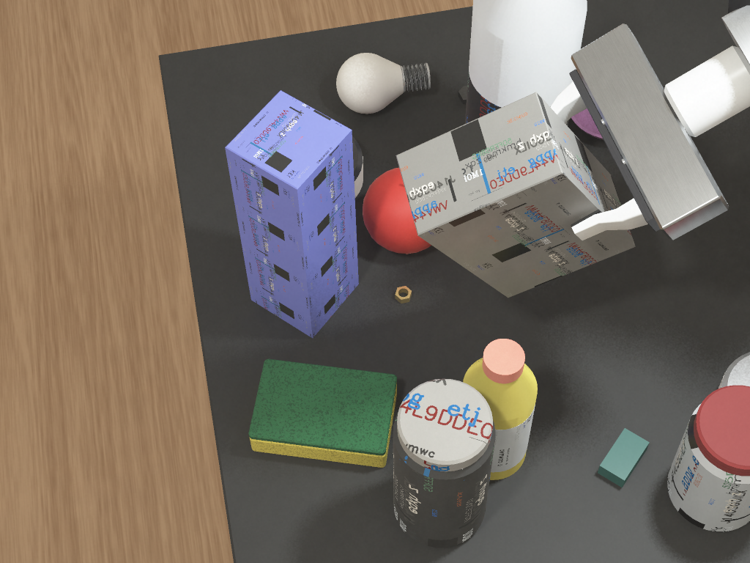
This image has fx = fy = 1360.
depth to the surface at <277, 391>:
1102 mm
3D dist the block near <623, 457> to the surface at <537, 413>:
80 mm
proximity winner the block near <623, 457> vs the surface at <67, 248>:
the block near <623, 457>
